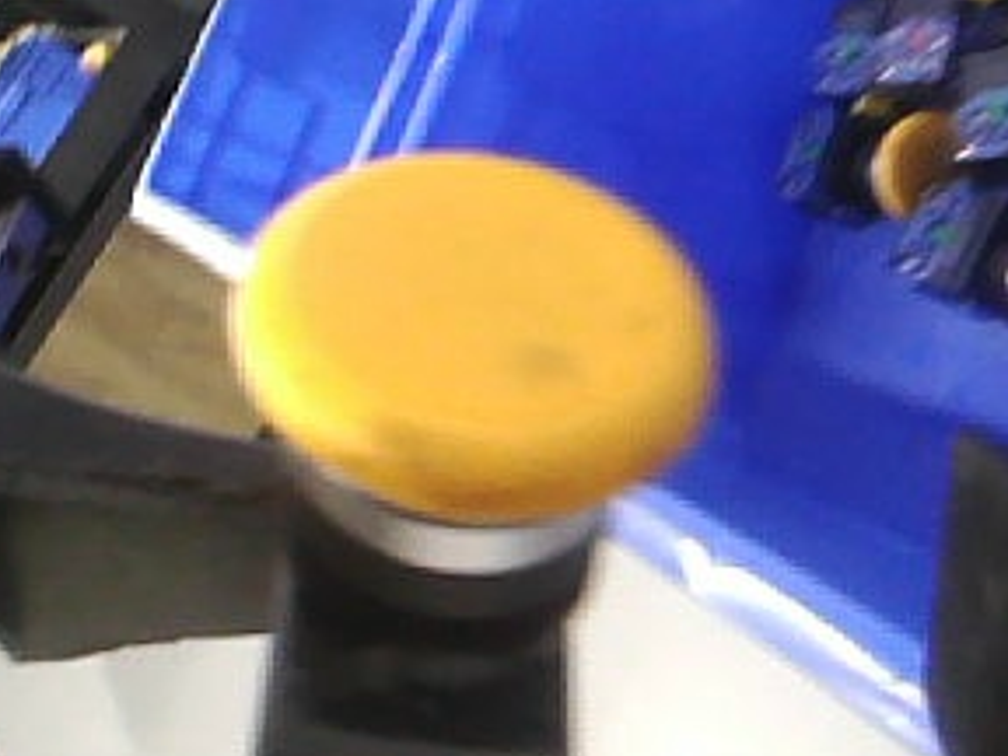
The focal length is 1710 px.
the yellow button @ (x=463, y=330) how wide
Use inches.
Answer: approx. 1.4 in
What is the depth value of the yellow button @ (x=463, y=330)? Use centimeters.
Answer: approx. 12.6 cm
